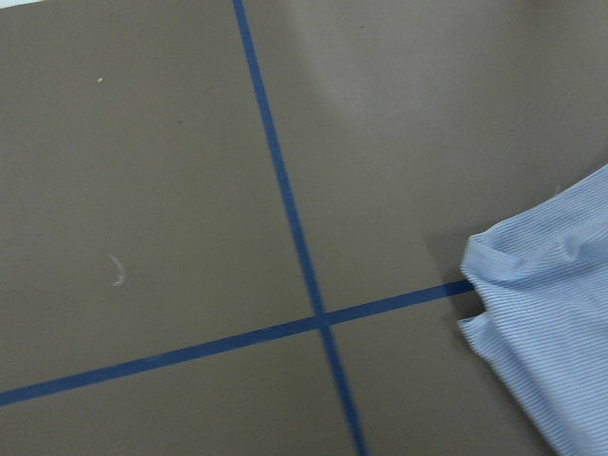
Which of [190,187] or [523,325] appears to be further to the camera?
[190,187]

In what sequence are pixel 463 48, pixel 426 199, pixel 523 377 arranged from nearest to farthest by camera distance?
pixel 523 377, pixel 426 199, pixel 463 48

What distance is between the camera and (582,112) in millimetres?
415

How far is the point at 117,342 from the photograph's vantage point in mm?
348

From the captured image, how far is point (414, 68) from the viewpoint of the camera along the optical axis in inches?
17.14

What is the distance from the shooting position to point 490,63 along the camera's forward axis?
0.436 m

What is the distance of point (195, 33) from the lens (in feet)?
1.497

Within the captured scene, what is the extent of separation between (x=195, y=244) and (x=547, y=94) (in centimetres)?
35.9

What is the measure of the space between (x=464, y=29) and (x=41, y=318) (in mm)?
477

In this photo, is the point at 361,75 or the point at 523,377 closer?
the point at 523,377

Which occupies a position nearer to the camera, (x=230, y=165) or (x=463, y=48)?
(x=230, y=165)

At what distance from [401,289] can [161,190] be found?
22.4cm

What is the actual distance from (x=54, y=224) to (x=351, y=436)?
301 millimetres

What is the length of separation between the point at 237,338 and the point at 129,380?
0.286 ft

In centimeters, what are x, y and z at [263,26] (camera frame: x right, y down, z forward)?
(-4.2, -21.2, 45.8)

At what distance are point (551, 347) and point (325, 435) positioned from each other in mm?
182

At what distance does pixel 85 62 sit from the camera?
44.6 centimetres

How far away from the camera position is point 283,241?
37.4 cm

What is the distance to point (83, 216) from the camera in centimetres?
38.6

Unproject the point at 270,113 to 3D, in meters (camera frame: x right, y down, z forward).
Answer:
(-0.033, -0.111, 0.420)

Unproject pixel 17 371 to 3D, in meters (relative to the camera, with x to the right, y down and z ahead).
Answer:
(-0.222, 0.110, 0.341)

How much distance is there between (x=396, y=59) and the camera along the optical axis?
441 millimetres

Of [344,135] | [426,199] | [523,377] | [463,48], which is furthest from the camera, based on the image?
[463,48]
